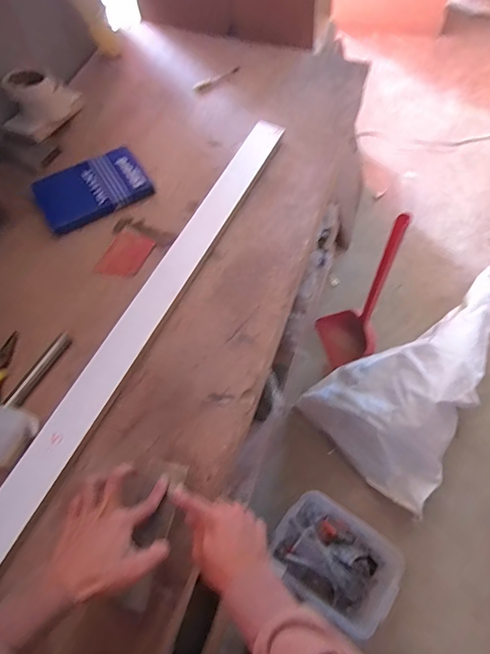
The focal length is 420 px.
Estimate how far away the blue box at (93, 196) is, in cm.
86.8
